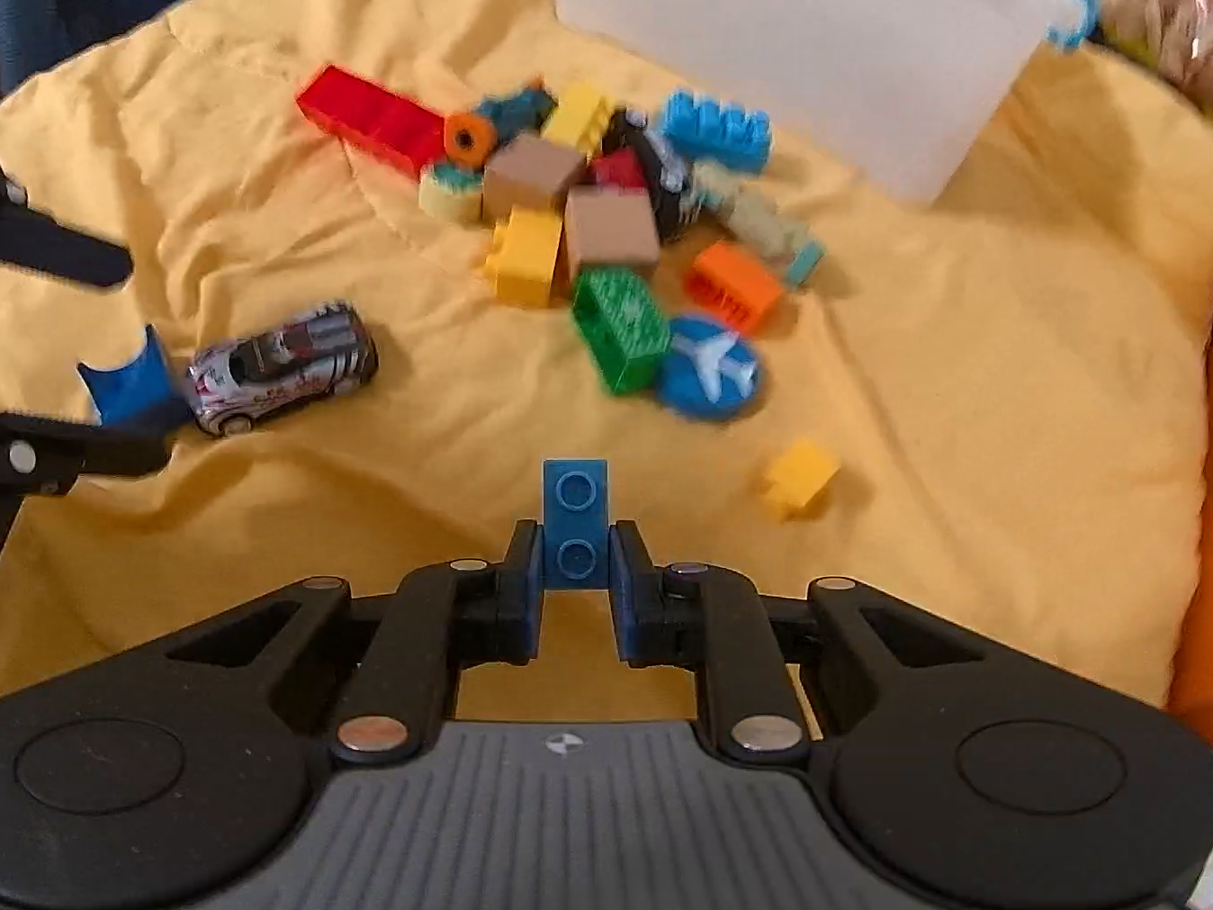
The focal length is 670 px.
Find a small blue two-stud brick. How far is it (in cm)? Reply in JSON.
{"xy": [576, 519], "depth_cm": 13.4}
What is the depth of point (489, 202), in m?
0.246
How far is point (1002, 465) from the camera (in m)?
0.221
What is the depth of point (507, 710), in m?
0.161
